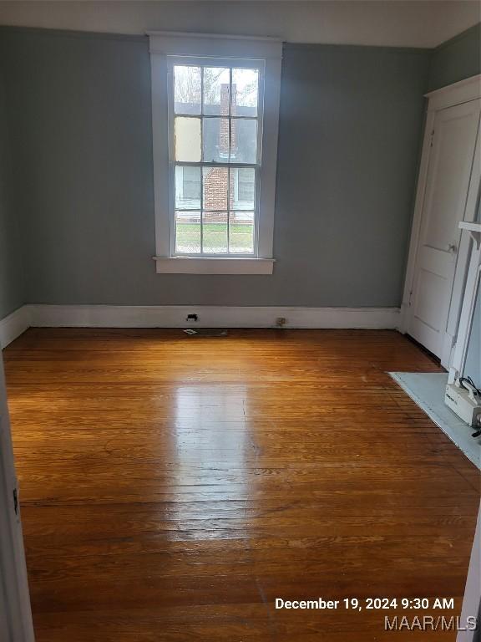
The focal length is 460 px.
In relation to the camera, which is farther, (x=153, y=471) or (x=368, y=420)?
(x=368, y=420)

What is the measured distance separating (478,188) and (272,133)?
5.82ft

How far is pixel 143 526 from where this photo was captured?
1957 mm

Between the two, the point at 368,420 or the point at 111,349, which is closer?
the point at 368,420

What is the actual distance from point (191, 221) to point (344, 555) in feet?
10.5

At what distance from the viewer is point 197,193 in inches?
166

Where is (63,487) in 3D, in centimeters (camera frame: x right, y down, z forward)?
(-85, 80, 219)

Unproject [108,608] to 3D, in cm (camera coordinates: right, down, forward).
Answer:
(-46, 100, 159)

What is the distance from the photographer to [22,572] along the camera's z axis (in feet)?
3.08

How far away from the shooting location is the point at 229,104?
4012mm

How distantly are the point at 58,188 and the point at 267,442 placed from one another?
118 inches

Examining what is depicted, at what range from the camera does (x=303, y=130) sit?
13.4 ft

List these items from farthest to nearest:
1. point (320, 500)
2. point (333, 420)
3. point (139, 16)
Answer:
point (139, 16)
point (333, 420)
point (320, 500)

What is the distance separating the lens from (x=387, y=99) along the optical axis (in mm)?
4082

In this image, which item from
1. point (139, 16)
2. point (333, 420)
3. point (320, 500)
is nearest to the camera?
point (320, 500)

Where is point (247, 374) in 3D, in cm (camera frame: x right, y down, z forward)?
(5, 42, 352)

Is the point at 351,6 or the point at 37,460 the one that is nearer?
the point at 37,460

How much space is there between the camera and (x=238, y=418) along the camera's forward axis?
287cm

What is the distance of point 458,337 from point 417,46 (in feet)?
8.61

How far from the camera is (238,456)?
247cm

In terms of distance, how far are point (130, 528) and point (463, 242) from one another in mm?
3062

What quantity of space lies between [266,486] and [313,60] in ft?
11.6

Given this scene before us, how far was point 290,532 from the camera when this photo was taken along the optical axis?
76.5 inches
